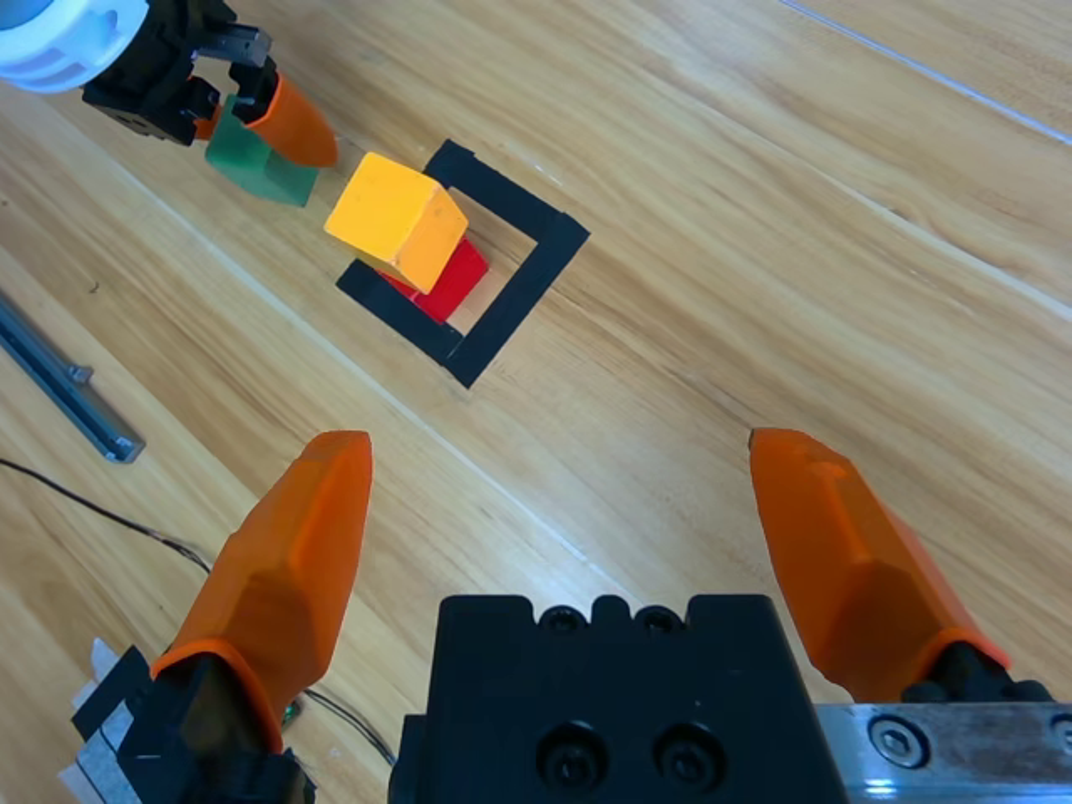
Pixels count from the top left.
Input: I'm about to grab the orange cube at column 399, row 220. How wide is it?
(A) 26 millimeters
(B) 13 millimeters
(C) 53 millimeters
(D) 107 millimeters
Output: (C)
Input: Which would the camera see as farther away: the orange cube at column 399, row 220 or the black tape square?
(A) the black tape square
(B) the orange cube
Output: (A)
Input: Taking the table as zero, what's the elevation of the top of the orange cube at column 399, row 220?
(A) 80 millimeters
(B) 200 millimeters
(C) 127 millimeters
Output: (A)
